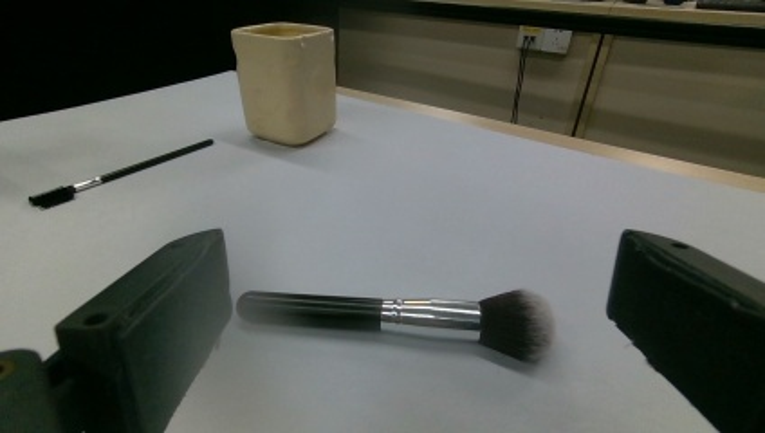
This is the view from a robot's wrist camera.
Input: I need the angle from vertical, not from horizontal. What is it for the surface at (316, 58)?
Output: 1°
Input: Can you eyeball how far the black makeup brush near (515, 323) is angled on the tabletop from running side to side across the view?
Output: 9°
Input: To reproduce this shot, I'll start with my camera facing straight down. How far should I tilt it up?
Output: 57°
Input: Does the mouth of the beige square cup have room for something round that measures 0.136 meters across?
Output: No
